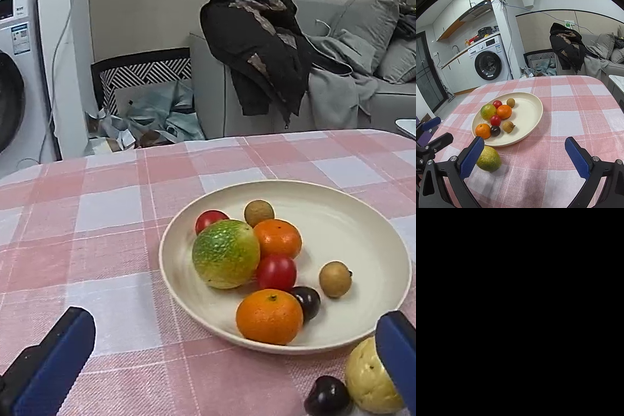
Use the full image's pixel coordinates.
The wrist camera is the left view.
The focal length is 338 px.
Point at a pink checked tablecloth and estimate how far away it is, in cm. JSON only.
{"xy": [112, 231], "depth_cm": 31.3}
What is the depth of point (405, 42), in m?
1.31
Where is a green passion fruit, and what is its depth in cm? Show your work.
Position in the image: (226, 254)
Edge pixels: (225, 219), (225, 290)
Span in pixels = 290 − 219 = 71 px
True span ≈ 4.9 cm
Distance from the camera = focal length × true span / span in pixels = 338 × 4.9 / 71 = 23.3 cm
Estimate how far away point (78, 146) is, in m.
1.25
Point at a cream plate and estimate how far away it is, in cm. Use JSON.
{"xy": [359, 248], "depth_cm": 28.5}
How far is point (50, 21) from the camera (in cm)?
94.7
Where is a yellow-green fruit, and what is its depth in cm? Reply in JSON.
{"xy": [370, 385], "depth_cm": 14.5}
